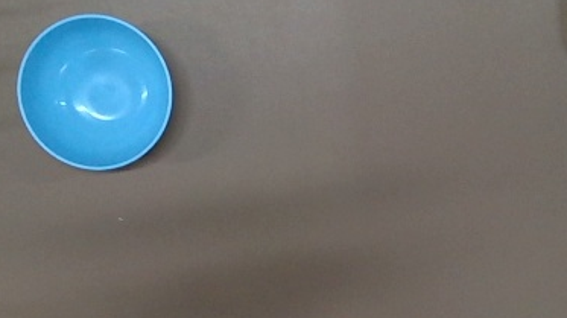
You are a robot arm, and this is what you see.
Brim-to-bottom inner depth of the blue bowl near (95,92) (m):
0.037 m
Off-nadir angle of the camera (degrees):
8°
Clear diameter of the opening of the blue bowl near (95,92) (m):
0.126 m
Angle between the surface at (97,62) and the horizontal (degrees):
15°
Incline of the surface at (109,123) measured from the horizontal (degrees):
11°
